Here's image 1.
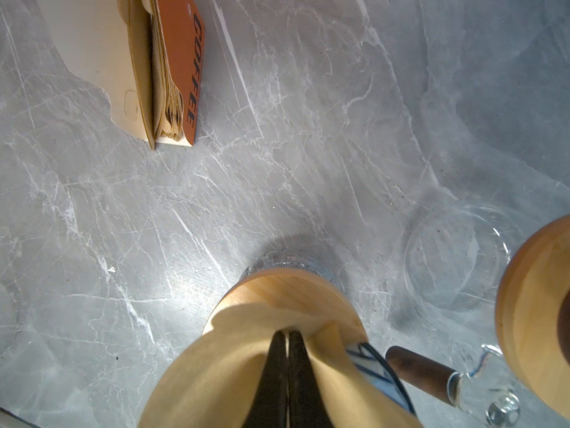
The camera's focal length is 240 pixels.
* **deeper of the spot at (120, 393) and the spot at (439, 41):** the spot at (120, 393)
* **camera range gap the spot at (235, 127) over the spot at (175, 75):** 6.4 cm
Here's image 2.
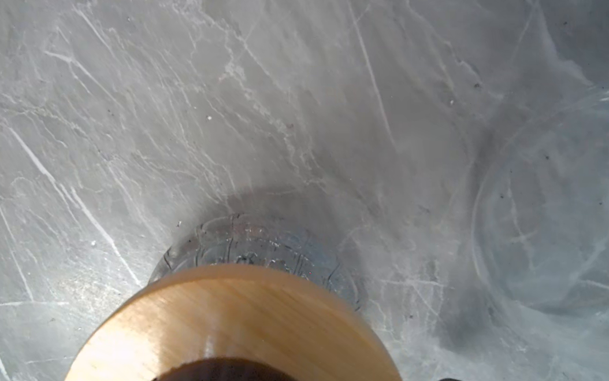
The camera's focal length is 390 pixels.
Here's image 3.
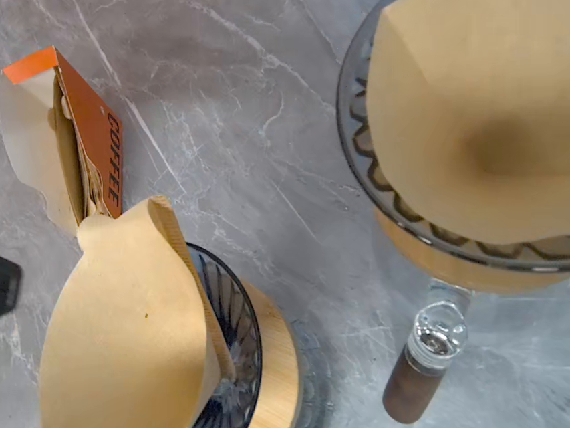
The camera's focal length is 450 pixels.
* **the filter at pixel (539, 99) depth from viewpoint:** 19.6 cm
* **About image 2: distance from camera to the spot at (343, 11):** 19.0 cm
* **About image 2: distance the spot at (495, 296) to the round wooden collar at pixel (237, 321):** 16.2 cm
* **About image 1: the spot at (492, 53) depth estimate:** 21.2 cm
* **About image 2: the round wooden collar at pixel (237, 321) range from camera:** 9.3 cm
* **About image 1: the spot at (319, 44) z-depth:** 22.3 cm
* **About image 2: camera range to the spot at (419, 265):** 20.3 cm
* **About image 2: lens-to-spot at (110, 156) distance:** 19.4 cm
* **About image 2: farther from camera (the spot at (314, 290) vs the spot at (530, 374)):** the spot at (530, 374)
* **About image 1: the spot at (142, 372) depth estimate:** 26.9 cm
